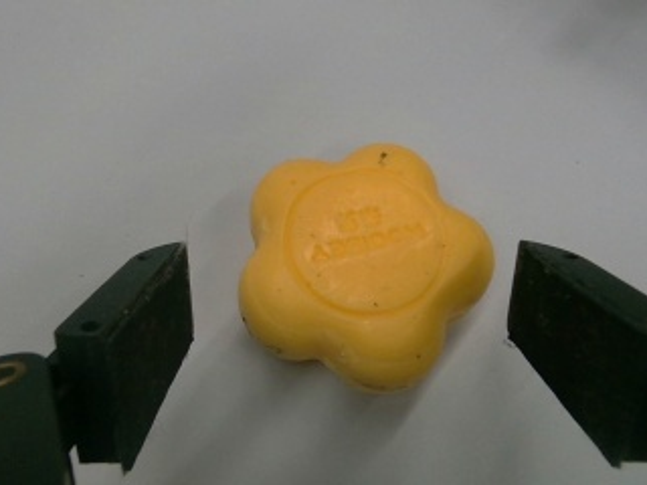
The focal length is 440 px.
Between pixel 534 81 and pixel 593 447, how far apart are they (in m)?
0.130

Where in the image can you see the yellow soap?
(366, 265)

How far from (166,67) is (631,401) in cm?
17.5

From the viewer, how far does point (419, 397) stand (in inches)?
4.81

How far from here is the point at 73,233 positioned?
13.7 centimetres

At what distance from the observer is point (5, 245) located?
134 mm

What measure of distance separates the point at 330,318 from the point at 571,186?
10.7cm

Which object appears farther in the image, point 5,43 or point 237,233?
point 5,43

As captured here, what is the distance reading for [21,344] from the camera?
0.400 ft

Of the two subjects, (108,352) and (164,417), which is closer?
(108,352)

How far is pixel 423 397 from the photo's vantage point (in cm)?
12.2

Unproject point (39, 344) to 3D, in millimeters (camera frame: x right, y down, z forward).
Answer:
(-82, 30, 122)

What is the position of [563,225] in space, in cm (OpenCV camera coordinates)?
(7.9, -0.6, 14.7)

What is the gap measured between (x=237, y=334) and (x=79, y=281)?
5.2cm

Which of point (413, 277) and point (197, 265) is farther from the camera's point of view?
point (197, 265)

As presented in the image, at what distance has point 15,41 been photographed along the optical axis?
0.172 meters

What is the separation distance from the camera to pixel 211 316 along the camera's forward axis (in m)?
0.128

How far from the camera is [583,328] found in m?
0.077
